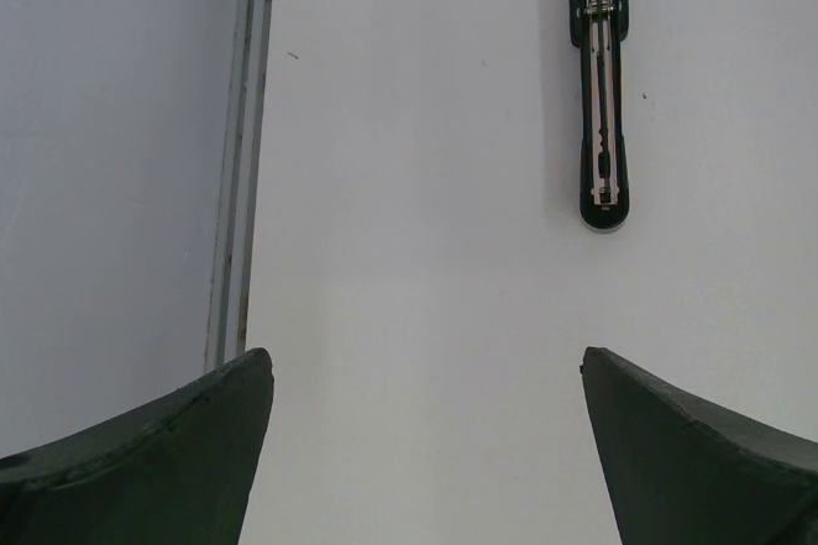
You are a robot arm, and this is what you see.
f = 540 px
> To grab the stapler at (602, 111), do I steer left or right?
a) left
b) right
b
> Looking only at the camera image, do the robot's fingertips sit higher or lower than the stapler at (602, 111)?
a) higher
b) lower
b
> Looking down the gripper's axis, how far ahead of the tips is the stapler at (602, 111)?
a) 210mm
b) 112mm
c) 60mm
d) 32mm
a
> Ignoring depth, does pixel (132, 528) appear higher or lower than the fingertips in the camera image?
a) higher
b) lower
b
